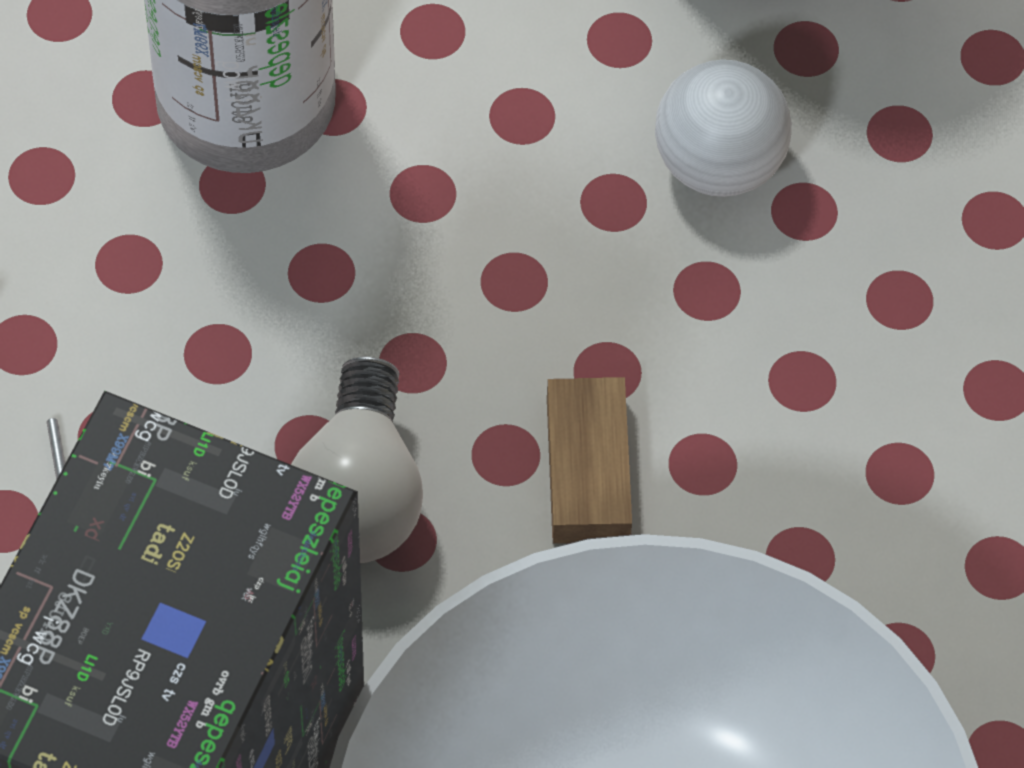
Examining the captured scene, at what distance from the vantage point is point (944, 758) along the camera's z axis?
106.9 cm

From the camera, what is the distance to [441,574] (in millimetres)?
1145

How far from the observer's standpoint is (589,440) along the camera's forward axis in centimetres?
115.1

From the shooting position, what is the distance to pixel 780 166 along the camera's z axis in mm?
1207

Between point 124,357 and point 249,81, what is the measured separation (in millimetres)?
88

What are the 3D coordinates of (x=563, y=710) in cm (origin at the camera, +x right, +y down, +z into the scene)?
(1.4, 8.9, 111.1)

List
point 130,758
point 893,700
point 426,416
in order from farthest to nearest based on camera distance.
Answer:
point 426,416
point 893,700
point 130,758

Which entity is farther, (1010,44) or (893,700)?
(1010,44)

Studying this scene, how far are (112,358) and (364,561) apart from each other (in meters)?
0.103

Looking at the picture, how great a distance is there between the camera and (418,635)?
1.074 m

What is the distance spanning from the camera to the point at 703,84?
46.24 inches

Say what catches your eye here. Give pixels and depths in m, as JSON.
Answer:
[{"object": "bulb", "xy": [369, 456], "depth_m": 1.119}, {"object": "block", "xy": [588, 459], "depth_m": 1.148}]

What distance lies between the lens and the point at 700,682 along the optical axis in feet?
3.643

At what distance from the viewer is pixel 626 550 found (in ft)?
3.569

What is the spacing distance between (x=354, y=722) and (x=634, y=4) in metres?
0.275

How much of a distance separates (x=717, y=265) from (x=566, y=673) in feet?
0.485

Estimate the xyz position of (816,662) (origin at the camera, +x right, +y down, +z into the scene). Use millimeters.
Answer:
(82, 75, 1096)

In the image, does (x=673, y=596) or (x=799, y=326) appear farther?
(x=799, y=326)
